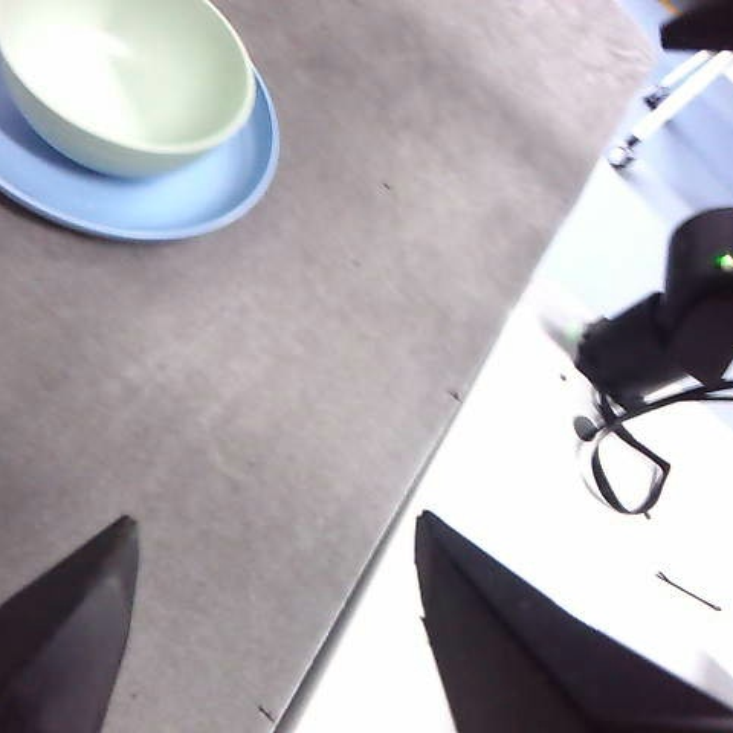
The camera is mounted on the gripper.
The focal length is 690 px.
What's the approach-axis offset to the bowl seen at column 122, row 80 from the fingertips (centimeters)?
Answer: 35.2cm
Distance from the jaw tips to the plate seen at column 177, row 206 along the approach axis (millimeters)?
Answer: 300mm
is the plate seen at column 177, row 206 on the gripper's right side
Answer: No
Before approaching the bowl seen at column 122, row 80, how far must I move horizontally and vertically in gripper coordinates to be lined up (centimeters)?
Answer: Left by 9.6cm and up by 8.7cm
